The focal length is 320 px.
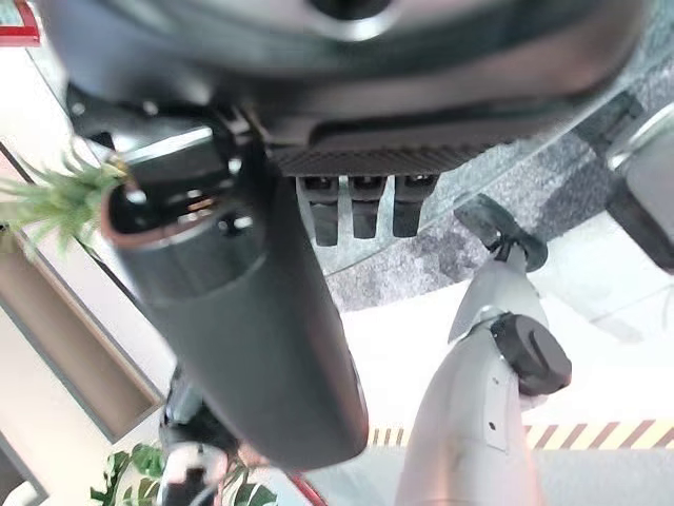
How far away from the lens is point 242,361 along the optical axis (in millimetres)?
75

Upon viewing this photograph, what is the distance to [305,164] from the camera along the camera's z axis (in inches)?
2.80

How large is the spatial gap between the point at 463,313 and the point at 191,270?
39.2 centimetres

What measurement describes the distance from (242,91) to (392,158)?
0.108 ft

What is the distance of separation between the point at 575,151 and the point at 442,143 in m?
0.659

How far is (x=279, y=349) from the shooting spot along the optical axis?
2.98 inches

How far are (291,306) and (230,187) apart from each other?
3.0 centimetres

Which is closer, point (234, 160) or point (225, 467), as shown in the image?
point (234, 160)

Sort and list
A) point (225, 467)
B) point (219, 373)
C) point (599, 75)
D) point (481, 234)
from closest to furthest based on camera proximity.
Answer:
point (599, 75) → point (219, 373) → point (225, 467) → point (481, 234)

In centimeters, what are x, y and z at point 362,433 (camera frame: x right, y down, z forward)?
(1.0, 6.0, 11.2)

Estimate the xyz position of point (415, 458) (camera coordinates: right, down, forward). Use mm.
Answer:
(63, 150, 246)

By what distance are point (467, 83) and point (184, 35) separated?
0.137ft

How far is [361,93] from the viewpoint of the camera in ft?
0.165

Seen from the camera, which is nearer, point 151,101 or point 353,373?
point 151,101

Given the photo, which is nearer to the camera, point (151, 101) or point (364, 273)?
point (151, 101)

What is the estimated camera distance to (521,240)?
2.204 ft

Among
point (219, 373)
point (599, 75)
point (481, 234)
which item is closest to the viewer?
point (599, 75)

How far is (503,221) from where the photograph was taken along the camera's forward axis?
0.678 m

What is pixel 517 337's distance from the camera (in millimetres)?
314

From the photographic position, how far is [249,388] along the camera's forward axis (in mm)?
79

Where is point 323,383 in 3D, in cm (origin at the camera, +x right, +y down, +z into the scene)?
(-0.3, 3.3, 8.7)

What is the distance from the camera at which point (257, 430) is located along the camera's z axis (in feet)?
0.284
